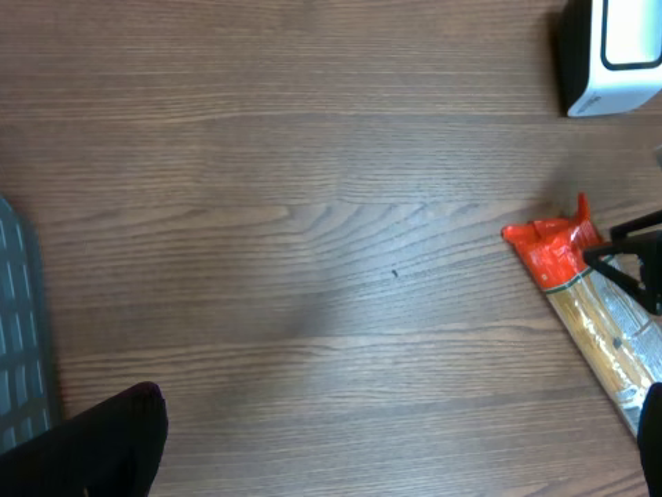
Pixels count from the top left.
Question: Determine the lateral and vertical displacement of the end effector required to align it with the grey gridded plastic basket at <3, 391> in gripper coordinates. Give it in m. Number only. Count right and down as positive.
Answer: -0.249, 0.133

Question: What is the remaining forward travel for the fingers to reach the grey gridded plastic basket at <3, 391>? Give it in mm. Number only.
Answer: 143

